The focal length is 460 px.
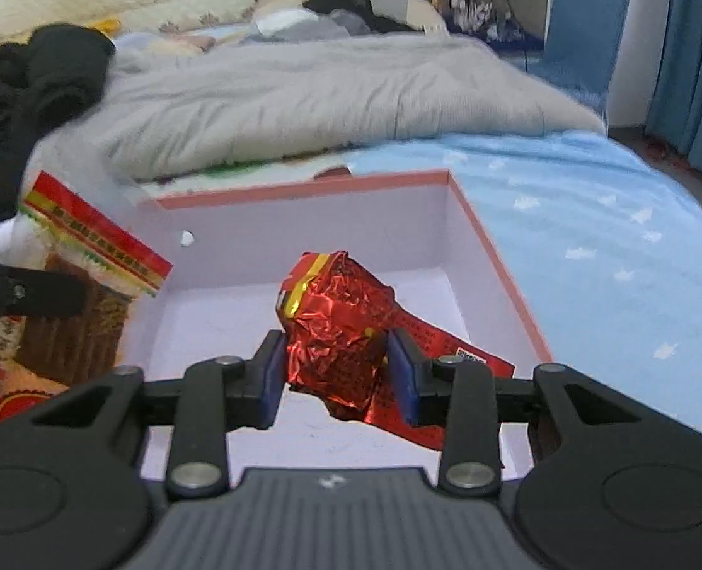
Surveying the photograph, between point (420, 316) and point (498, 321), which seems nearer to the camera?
point (498, 321)

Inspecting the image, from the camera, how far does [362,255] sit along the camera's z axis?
0.472 meters

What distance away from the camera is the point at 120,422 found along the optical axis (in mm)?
69

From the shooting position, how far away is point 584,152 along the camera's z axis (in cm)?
65.2

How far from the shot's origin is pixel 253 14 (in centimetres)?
144.9

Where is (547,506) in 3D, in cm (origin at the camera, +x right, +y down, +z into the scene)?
(2.5, 2.9, 5.1)

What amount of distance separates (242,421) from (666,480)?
7.7cm

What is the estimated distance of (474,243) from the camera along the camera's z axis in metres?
0.369

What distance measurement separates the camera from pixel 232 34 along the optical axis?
4.087 feet

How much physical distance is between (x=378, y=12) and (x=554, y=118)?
92.7cm

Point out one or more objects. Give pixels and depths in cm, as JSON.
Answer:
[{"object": "red foil pack", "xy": [337, 325], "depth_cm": 13.7}]

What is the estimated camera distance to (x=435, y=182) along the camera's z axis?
42.7 cm

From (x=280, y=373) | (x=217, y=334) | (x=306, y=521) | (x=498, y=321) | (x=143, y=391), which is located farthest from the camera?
(x=217, y=334)

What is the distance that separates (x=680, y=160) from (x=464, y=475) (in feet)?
7.897

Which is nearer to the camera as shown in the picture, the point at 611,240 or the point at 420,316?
the point at 420,316

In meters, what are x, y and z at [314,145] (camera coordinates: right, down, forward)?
(-0.054, -0.209, 0.677)

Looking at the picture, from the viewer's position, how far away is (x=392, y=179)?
16.69 inches

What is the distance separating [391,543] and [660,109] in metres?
2.446
